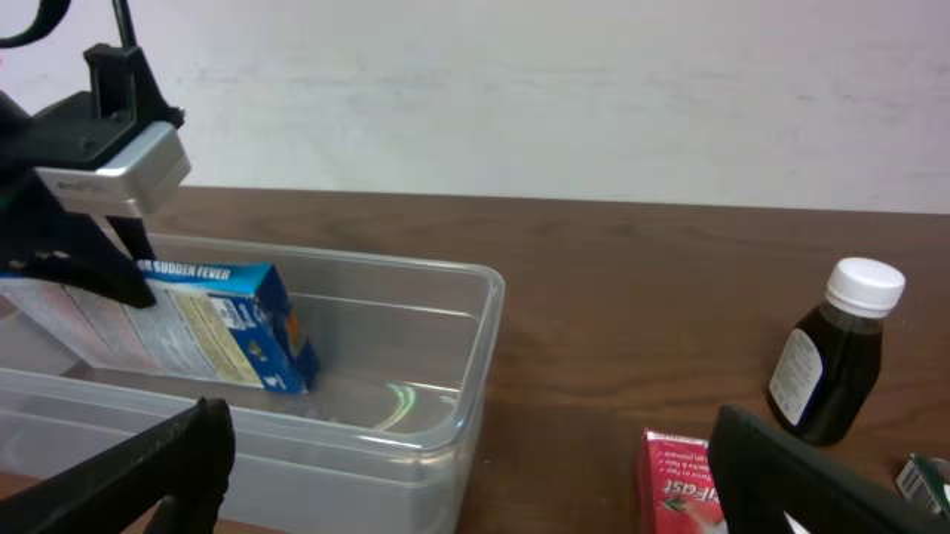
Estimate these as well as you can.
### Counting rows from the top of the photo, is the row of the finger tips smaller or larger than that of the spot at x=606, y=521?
The row number is smaller for the finger tips.

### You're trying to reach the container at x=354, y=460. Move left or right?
Easy: left.

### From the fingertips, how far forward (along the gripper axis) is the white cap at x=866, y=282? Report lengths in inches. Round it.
6 in.

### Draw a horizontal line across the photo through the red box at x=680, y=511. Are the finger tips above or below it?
The finger tips appear above the red box at x=680, y=511 in the photo.

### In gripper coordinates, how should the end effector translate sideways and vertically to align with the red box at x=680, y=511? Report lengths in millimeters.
It's 97 mm right and 124 mm down.

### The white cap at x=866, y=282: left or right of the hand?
Right.

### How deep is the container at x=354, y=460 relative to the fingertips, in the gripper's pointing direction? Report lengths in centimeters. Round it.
Approximately 7 cm.

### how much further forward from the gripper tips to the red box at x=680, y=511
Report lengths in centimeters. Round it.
Still 8 cm.

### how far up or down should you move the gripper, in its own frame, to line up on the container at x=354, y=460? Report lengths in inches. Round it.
Go 3 in down.

